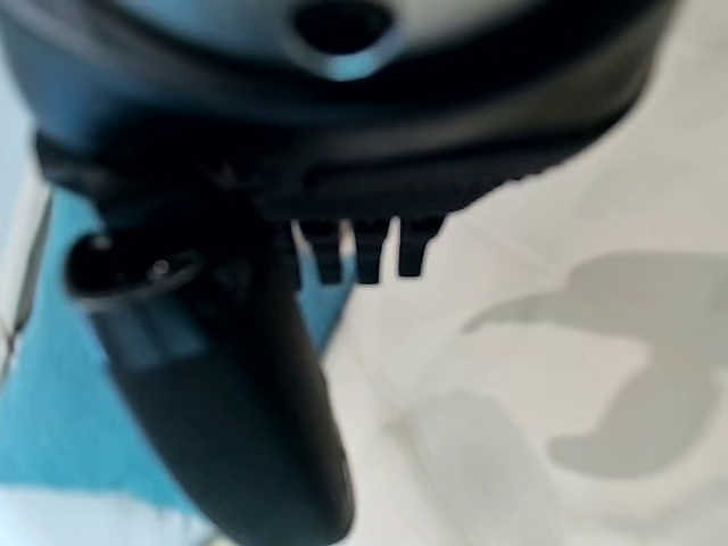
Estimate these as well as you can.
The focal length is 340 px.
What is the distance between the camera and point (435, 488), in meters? approx. 0.355 m
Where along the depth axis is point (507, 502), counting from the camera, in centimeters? approx. 29.1 cm
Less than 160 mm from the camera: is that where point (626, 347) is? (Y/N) N
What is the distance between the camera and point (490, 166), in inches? approx. 2.6 in
